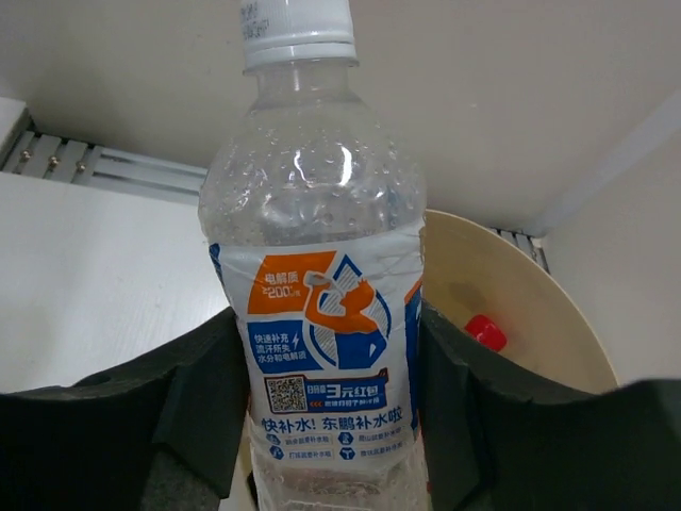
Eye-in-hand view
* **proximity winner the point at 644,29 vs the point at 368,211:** the point at 368,211
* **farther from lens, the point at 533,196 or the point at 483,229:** the point at 533,196
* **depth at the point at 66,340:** 39.8 cm
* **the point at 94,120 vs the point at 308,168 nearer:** the point at 308,168
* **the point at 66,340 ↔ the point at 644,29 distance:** 65.8 cm
